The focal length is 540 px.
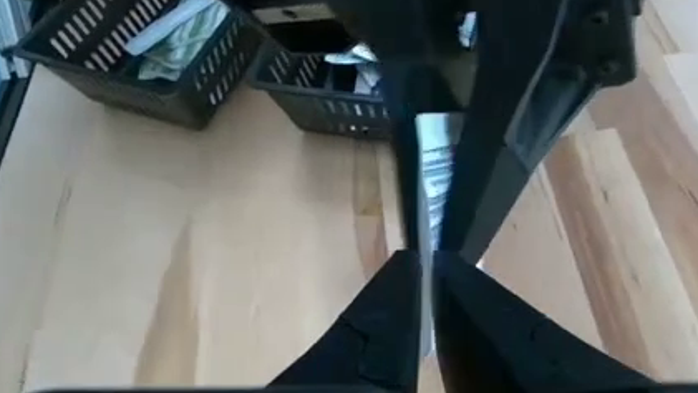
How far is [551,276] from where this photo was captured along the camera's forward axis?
0.249 m

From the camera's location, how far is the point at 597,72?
13.9cm

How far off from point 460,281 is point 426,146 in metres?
0.051

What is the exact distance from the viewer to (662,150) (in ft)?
0.898

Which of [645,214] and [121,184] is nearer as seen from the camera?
[645,214]

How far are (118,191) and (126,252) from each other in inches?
1.63

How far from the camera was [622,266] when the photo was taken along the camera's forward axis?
24.6cm

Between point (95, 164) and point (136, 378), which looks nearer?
point (136, 378)

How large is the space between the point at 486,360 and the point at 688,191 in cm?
24.6

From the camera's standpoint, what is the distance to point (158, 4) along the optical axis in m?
0.384

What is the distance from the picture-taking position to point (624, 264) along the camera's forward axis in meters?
0.246

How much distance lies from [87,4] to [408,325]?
34.8 centimetres

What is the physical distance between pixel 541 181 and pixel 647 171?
0.055 metres

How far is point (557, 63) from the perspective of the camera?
0.457 ft

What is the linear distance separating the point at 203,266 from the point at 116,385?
0.066m

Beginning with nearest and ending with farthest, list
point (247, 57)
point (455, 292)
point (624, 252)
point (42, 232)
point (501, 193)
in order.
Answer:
point (455, 292) → point (501, 193) → point (624, 252) → point (42, 232) → point (247, 57)

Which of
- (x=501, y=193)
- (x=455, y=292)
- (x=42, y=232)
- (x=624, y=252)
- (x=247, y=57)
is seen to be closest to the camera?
(x=455, y=292)

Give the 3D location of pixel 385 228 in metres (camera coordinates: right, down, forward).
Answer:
(0.019, 0.016, 0.275)

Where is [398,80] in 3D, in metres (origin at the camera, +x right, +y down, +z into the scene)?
(0.013, -0.030, 0.138)

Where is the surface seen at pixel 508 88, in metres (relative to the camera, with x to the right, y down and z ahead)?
(0.037, -0.025, 0.122)

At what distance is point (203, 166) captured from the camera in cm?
31.3

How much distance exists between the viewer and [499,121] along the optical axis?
123mm

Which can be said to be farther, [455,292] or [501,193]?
[501,193]
